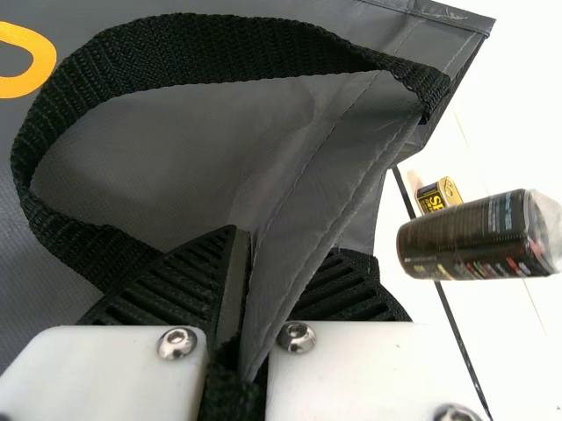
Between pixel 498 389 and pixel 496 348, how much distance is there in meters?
0.066

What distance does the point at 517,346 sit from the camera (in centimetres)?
62.7

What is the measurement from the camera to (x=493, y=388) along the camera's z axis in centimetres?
54.8

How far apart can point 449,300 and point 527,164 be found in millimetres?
361

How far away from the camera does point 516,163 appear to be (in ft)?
2.321

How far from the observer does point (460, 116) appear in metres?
0.777

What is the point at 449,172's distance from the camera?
2.238ft

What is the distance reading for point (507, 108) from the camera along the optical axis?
2.315 feet

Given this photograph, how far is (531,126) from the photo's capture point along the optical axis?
67.7 centimetres

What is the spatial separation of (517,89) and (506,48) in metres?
0.086

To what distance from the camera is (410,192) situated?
0.586 metres

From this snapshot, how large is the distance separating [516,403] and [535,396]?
7.0 cm

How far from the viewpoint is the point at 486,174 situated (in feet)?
2.478

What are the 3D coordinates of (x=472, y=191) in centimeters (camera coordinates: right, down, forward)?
(40.3, -2.9, 71.5)

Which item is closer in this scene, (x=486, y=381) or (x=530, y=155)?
(x=486, y=381)

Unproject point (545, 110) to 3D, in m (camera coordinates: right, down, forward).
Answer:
(0.512, -0.184, 0.656)

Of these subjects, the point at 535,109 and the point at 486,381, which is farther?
the point at 535,109

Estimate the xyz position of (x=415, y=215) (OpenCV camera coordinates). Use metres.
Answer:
(0.226, 0.017, 0.572)

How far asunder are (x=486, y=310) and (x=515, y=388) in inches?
5.25

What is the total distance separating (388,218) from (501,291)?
1.066 ft
